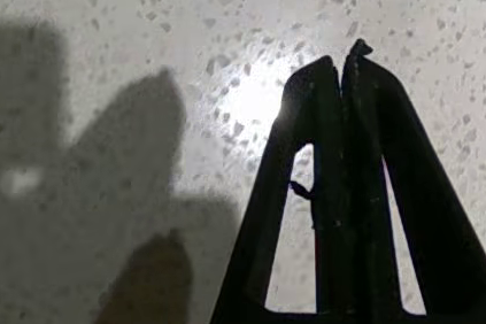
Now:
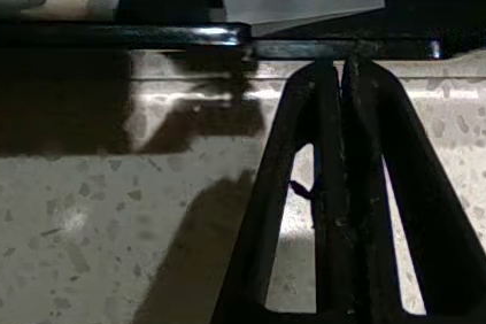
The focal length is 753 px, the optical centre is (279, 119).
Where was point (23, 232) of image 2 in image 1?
out of view
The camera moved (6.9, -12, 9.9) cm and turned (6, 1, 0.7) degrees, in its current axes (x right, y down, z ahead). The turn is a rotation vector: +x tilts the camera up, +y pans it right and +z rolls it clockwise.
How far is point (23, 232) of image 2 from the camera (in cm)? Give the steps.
Same point in image 1: out of view, so can't triangulate
Depth ≈ 17.2 cm
